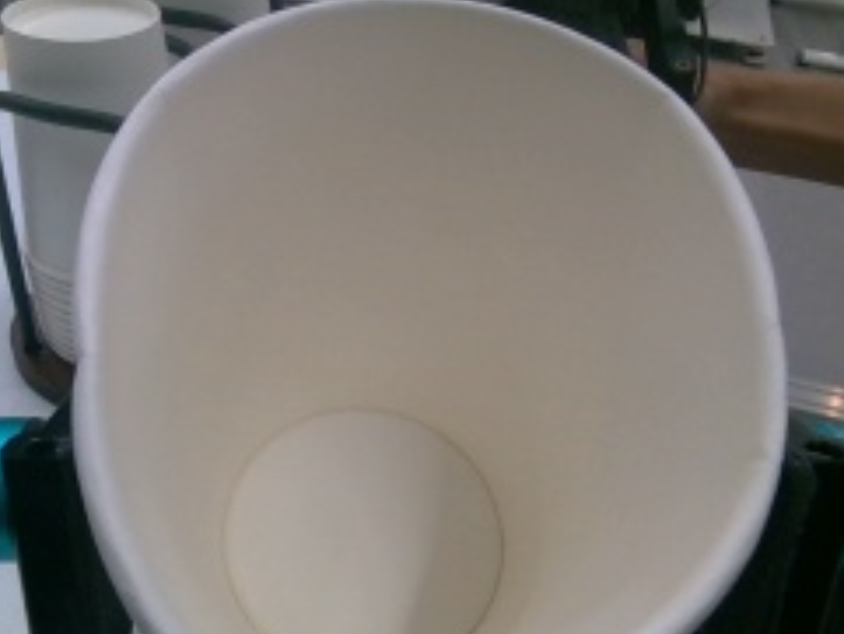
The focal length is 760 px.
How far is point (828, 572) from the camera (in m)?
0.08
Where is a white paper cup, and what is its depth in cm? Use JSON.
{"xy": [432, 408], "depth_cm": 14.0}
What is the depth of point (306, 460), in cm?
14.7
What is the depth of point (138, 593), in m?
0.07
